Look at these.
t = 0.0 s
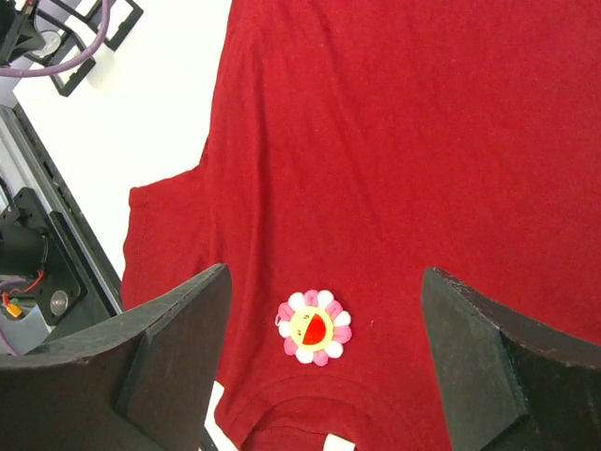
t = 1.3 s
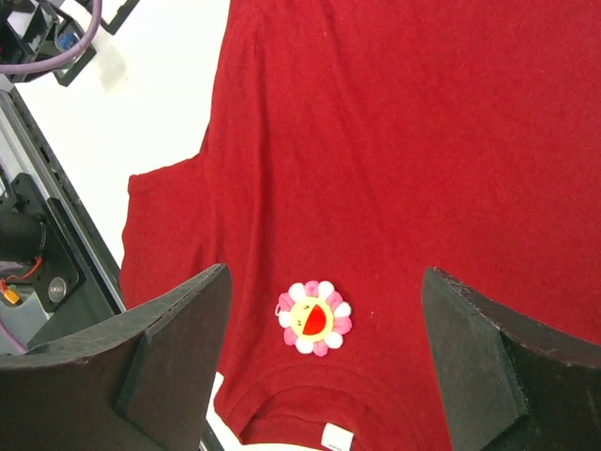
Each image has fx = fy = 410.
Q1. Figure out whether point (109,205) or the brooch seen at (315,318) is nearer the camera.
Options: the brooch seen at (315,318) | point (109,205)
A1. the brooch seen at (315,318)

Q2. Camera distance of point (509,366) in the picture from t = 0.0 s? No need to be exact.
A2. 3 inches

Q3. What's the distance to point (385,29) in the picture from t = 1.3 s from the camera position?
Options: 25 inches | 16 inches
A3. 16 inches

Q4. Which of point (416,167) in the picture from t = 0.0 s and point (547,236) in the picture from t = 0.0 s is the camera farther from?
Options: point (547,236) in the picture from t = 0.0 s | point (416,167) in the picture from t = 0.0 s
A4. point (416,167) in the picture from t = 0.0 s

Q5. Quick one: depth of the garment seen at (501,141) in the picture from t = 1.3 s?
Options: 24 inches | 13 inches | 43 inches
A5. 13 inches

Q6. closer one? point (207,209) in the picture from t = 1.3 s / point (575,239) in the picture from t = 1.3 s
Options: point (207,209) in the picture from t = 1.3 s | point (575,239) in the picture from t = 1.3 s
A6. point (575,239) in the picture from t = 1.3 s

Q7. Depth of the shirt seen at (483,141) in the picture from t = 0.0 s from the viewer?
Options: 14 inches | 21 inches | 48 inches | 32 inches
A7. 14 inches

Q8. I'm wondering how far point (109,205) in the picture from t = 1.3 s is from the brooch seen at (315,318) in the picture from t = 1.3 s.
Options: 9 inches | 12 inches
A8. 12 inches

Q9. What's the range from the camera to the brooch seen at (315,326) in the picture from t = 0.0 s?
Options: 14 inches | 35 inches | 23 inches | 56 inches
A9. 14 inches

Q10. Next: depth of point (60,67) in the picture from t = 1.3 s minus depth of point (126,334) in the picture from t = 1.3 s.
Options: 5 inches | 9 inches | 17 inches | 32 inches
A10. 17 inches

